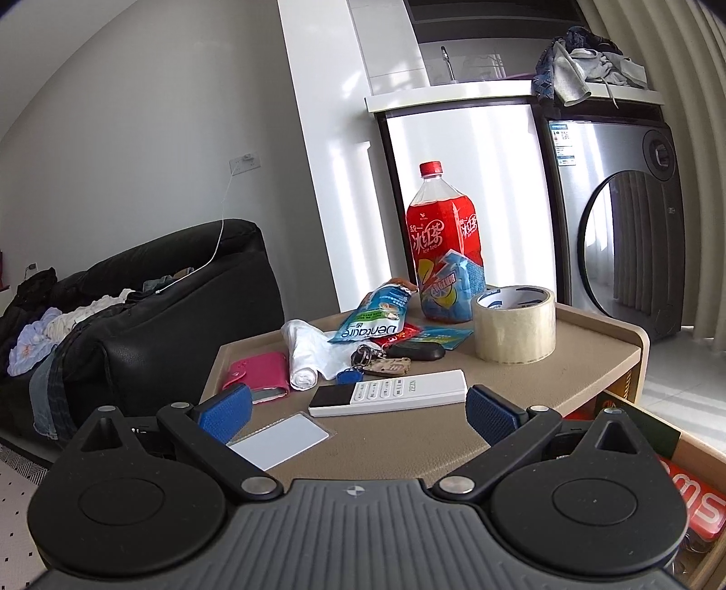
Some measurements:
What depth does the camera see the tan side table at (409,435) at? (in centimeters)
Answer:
Approximately 23.8 cm.
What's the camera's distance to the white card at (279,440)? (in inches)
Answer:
The white card at (279,440) sits about 10.2 in away.
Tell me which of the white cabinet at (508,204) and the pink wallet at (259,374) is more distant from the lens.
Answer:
Looks like the white cabinet.
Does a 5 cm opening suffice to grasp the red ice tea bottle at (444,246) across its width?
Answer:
nope
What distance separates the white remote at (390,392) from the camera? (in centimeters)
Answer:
The white remote at (390,392) sits about 28.2 cm away.
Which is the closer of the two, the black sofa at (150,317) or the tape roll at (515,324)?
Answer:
The tape roll is in front.
